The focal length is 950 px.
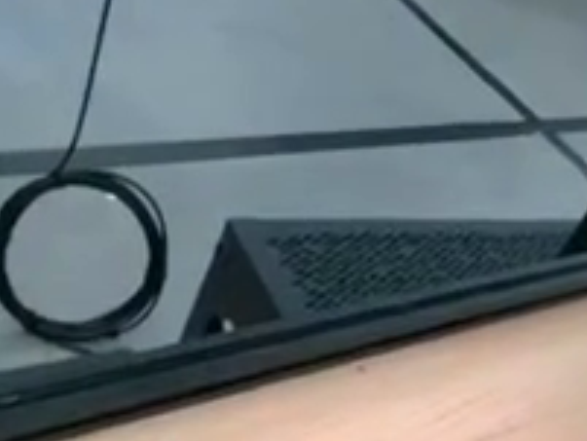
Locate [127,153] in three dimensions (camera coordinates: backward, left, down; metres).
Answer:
(-1.938, 0.335, -0.131)

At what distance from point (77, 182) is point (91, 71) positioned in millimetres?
666

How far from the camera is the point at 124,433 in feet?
1.193

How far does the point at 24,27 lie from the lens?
2154mm

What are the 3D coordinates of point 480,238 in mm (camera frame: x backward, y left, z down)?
(-1066, -210, 22)

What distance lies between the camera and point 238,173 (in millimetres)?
2033

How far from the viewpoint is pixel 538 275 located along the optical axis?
548 mm

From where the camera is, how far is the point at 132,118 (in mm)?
2042

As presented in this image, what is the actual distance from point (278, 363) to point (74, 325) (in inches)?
44.20

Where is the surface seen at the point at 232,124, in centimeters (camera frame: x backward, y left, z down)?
(-216.4, 13.7, -21.1)

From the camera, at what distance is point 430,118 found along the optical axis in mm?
2550

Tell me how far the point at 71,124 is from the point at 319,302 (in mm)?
1179

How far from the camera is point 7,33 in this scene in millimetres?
2109

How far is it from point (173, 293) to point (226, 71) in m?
0.833

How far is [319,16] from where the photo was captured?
9.085 ft

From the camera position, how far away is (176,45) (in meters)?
2.351
